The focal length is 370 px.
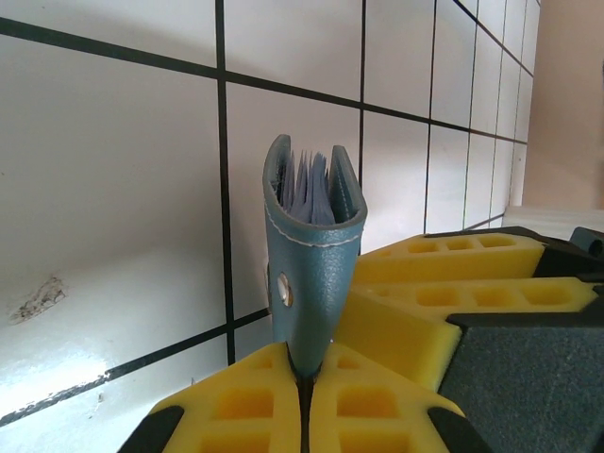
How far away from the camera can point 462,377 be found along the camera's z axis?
3.19 inches

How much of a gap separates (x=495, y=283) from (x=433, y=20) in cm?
25.0

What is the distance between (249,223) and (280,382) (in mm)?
94

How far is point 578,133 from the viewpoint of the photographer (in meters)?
0.571

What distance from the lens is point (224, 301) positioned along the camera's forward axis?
0.152 meters

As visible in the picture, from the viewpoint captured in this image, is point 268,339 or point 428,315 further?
point 268,339

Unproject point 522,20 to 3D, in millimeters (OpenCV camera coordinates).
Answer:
(288, -270, 478)

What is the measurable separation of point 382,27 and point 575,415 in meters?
0.215

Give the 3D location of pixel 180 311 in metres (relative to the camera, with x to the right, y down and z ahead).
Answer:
(-0.044, 0.031, 0.137)

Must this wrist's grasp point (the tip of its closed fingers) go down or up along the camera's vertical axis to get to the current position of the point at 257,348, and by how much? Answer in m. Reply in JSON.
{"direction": "down", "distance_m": 0.020}

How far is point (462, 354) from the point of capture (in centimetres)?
8.0

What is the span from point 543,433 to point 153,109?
0.447 feet

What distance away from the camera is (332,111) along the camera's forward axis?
0.193m

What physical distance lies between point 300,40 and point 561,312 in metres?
0.148

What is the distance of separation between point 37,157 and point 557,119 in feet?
2.273

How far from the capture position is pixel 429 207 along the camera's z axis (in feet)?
1.001

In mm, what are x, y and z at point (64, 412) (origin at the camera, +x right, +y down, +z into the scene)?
(-70, 55, 110)

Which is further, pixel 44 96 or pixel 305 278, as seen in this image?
pixel 44 96

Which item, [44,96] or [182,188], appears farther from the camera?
[182,188]

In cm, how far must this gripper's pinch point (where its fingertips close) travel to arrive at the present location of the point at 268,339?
8.5

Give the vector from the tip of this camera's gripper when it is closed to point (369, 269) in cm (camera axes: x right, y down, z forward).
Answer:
(2.2, -2.0, 3.4)

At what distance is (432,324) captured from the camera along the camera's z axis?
0.269 feet

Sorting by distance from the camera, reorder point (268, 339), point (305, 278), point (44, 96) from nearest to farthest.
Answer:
point (305, 278) → point (44, 96) → point (268, 339)

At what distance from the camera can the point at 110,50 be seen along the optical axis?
0.109m

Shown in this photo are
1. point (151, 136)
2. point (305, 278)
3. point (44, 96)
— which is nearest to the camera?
point (305, 278)

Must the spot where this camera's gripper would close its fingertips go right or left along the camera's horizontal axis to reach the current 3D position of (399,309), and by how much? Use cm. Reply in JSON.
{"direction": "right", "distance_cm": 2.3}

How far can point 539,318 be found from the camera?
0.079 meters
